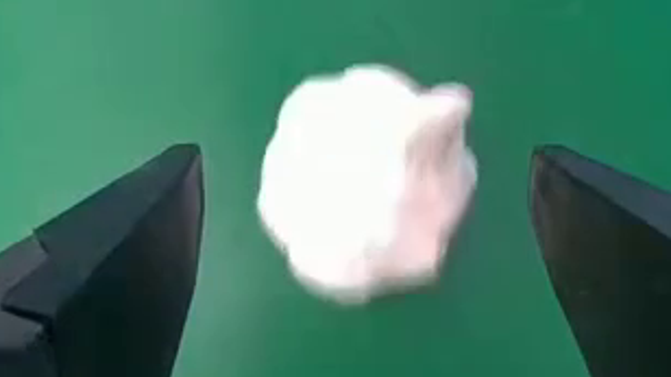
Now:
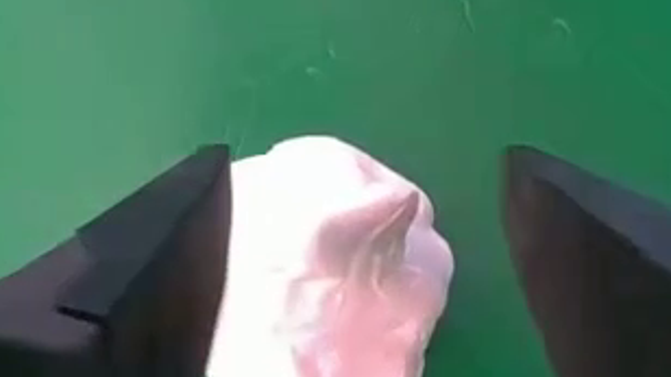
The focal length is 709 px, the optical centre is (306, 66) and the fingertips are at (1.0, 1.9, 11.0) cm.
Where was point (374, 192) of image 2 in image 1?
[422, 103]
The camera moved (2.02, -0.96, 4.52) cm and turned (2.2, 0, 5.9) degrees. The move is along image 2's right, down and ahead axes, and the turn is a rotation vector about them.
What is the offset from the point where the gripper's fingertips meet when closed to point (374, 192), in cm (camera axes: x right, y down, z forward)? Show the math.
Same point in image 1: (422, 103)
Lens distortion: small
Corrected for the turn = (422, 103) rotated by (-2.2, 0, -5.9) degrees = (427, 118)
Disparity in y = 118 - 192 = -74 px
Pixels from centre = 118 - 66 = 52 px
Depth = (focal length · move down - pixels from centre · move ahead) / disparity = (709 · (-0.96) - 52 · 4.52) / (-74) = (-680.64 - 235.04) / (-74) = -915.68 / (-74) = 12.4 cm
Right of the camera = (x - centre x) · depth / focal length = (374 - 306) · 12.4 / 709 = 1.2 cm
Down from the camera = (y - centre y) · depth / focal length = (192 - 66) · 12.4 / 709 = 2.2 cm
From the fingertips = (right, down, depth) - fingertips = (1.2, 2.2, 12.4) - (1.0, 1.9, 11.0) = (0.2, 0.3, 1.4) cm
Is that point where the fingertips would close? maybe
